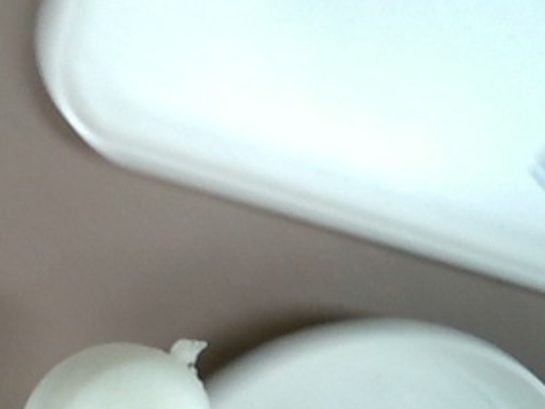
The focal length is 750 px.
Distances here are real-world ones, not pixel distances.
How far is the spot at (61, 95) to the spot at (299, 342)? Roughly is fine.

It's about 12 centimeters.

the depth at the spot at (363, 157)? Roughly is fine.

Its depth is about 27 centimeters.

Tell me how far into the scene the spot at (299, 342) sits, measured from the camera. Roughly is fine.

The depth is 27 centimeters.

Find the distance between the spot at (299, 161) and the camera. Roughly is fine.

Around 26 centimeters.

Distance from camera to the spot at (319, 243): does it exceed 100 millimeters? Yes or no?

Yes

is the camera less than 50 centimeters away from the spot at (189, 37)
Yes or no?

Yes

